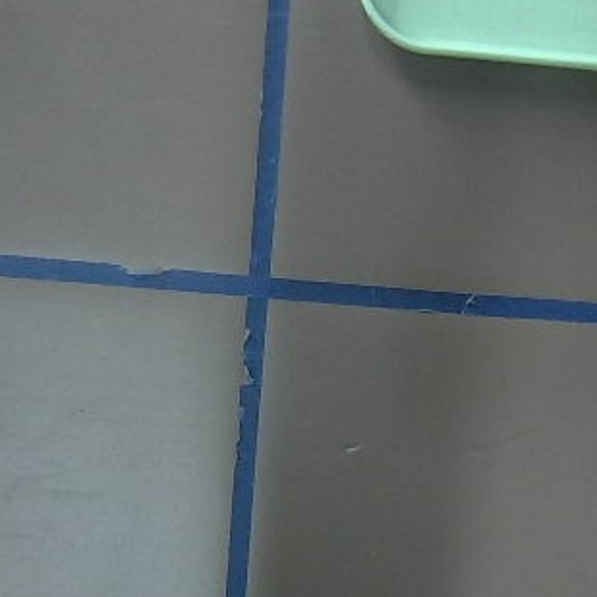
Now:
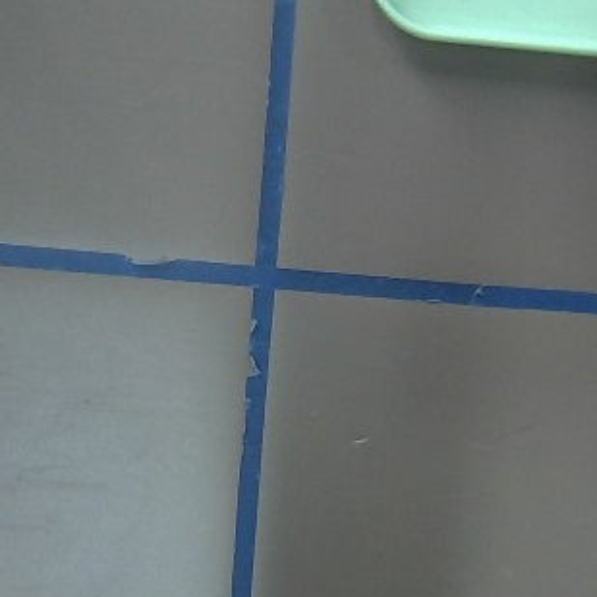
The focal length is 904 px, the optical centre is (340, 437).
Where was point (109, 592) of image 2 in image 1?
out of view
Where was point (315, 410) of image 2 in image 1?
[309, 419]
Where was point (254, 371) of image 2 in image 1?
[248, 380]
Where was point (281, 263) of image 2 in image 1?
[274, 273]
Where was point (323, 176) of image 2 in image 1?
[316, 188]
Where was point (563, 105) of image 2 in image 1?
[553, 117]
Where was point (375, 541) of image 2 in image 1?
[369, 549]
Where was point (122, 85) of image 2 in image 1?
[117, 98]
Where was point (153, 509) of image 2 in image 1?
[148, 517]
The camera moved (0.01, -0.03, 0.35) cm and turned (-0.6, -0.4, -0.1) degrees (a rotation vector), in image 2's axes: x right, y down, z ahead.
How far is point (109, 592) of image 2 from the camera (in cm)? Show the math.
In image 1: out of view, so can't triangulate
Depth by eye ≈ 43.6 cm
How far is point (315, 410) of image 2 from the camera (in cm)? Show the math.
In image 1: (309, 419)
Lens distortion: small
With the camera's turn undone = (309, 419) rotated by (0.6, 0.4, 0.1) degrees = (315, 409)
Disparity in y = 409 − 410 = -1 px, too small to triangulate
Depth by eye ≈ 42.9 cm
